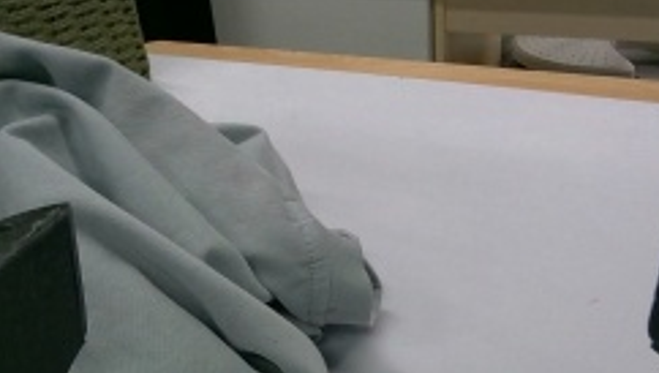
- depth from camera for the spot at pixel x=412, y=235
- about 12.1 inches
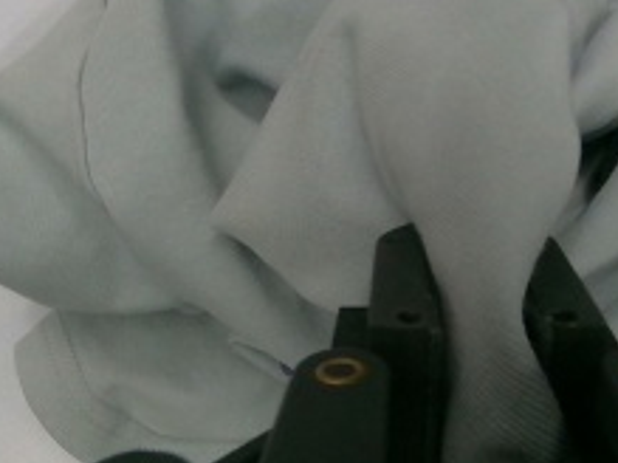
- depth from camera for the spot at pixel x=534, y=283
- about 3.4 inches
